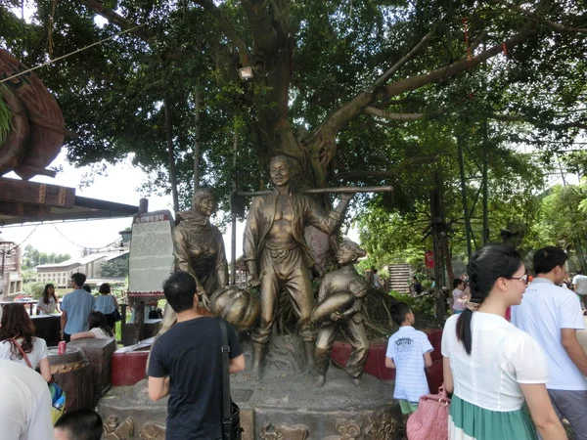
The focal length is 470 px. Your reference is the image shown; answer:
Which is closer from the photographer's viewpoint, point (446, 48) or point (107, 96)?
point (446, 48)

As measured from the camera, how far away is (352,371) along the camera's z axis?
4.39 m

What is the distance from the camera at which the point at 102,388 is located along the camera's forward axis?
4.89m

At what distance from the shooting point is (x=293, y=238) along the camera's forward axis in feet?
16.4

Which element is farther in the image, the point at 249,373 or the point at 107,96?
the point at 107,96

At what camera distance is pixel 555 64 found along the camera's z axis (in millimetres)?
8016

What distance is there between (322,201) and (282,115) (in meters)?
1.58

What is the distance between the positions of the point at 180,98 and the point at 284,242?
4.88 metres

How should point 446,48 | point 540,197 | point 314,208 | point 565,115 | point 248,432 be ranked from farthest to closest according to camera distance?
point 540,197 > point 565,115 > point 446,48 > point 314,208 > point 248,432

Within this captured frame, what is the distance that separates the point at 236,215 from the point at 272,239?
159cm

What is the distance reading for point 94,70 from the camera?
360 inches

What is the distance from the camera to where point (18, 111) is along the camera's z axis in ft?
9.77

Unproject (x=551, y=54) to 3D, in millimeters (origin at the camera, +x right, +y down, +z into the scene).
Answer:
(4311, -2773, 7879)

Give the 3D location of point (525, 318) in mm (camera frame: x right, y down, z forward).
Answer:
(1417, 600, 2873)

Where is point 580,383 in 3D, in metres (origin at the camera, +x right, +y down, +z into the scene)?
(1.65, 0.94, 2.70)

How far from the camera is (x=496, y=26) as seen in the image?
24.7 ft

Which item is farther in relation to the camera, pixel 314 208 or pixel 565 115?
pixel 565 115

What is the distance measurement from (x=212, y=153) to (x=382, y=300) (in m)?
4.17

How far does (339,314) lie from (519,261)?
2.53 m

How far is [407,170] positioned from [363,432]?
838 centimetres

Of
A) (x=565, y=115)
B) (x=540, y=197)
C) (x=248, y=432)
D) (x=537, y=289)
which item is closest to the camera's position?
(x=537, y=289)

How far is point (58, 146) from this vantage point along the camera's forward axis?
3.23 meters

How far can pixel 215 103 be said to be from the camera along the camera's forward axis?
6629 mm
